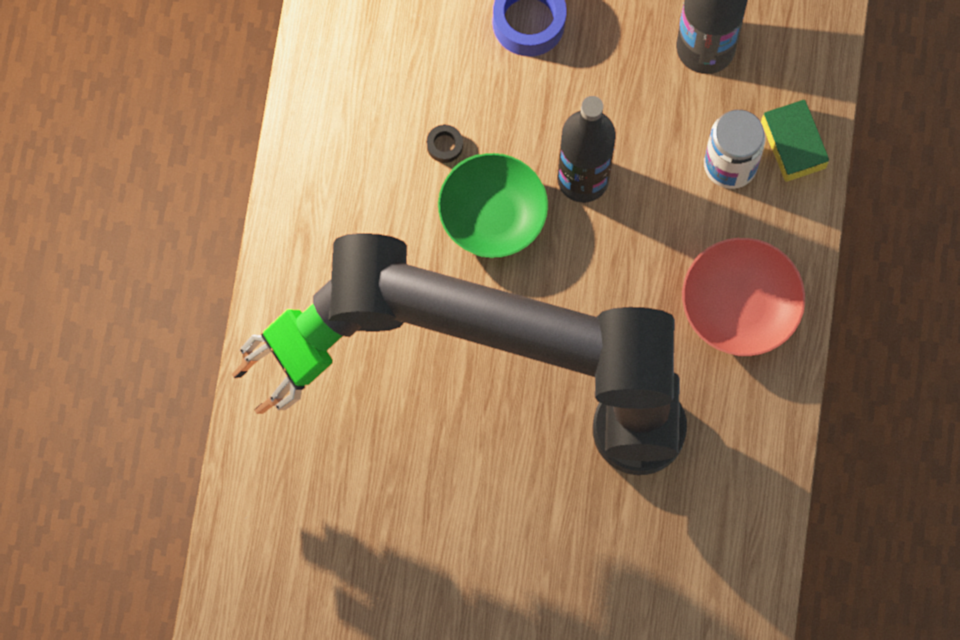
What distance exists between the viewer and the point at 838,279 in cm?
522.7

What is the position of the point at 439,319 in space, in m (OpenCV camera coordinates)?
(-0.053, -0.001, 3.934)

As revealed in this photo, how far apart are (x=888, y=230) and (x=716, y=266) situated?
1.053m

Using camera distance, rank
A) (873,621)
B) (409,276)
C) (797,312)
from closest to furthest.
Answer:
(409,276), (797,312), (873,621)

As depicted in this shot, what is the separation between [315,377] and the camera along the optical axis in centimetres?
406.4

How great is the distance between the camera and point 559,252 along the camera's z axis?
169.02 inches

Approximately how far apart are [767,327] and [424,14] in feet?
2.252

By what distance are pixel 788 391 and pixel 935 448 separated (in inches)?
38.47

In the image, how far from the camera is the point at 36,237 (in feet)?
17.182

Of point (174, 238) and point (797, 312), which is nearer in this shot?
point (797, 312)

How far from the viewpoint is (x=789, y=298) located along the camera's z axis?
167.64 inches

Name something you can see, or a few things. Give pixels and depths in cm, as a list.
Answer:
- bowl (743,296): 427.3 cm

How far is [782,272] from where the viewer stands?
4265 millimetres

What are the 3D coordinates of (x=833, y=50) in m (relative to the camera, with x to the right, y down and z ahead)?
(0.519, -0.395, 4.382)

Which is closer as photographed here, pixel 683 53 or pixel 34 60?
pixel 683 53

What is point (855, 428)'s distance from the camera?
515.3cm

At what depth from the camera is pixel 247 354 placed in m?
4.101

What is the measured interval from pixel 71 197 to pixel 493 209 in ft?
3.957
